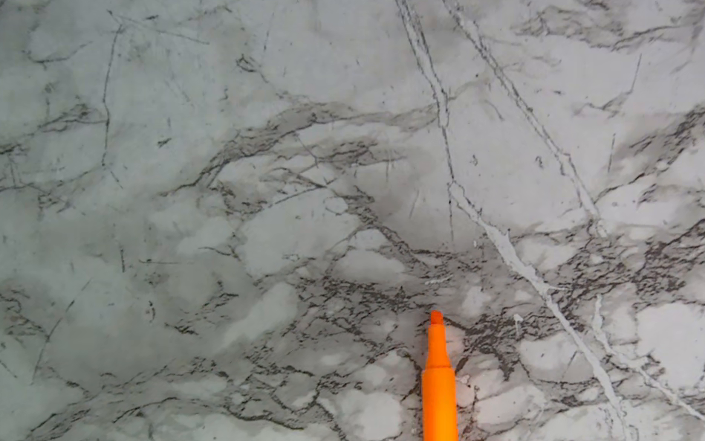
Question: How far are the surface at column 304, row 284 and the surface at column 533, row 86 from each other?
[a] 3.6 centimeters
[b] 32.2 centimeters
[c] 7.5 centimeters
[d] 15.5 centimeters
Answer: [d] 15.5 centimeters

Question: Any idea how far the surface at column 340, row 259 is from the surface at column 681, row 302?
[a] 34.1 centimeters
[b] 16.9 centimeters
Answer: [b] 16.9 centimeters

Question: The surface at column 582, row 221 is how far from the surface at column 296, row 401?
[a] 33.9 centimeters
[b] 7.8 centimeters
[c] 16.2 centimeters
[d] 70.8 centimeters
Answer: [c] 16.2 centimeters

Question: Can you tell how far the surface at column 304, row 284 is from the camera?
[a] 25.6 centimeters
[b] 15.4 centimeters
Answer: [a] 25.6 centimeters

Question: Camera distance of the surface at column 582, row 221?
[a] 46.4 centimeters
[b] 23.5 centimeters
[c] 65.1 centimeters
[d] 33.0 centimeters
Answer: [b] 23.5 centimeters

Question: Let me know whether the surface at column 296, row 401 is farther from the camera than 40 centimeters.
[a] Yes
[b] No
Answer: [b] No

